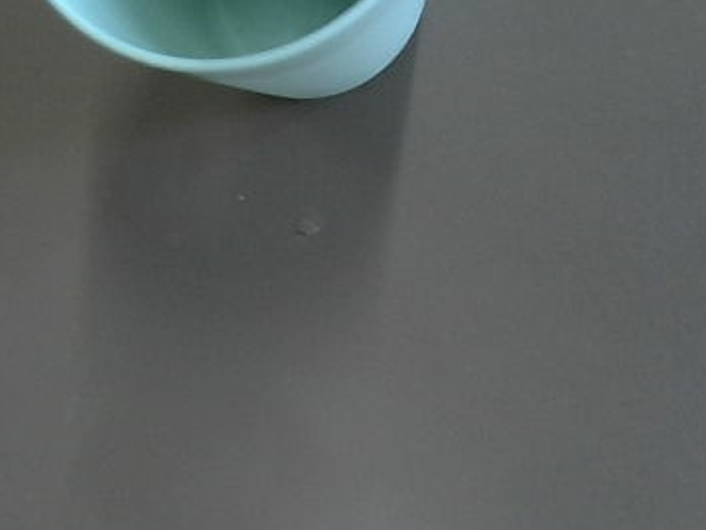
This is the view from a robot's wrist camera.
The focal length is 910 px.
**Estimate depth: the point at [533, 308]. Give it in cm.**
21.9 cm

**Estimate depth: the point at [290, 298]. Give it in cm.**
22.7 cm

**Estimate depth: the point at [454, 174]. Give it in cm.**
22.2 cm

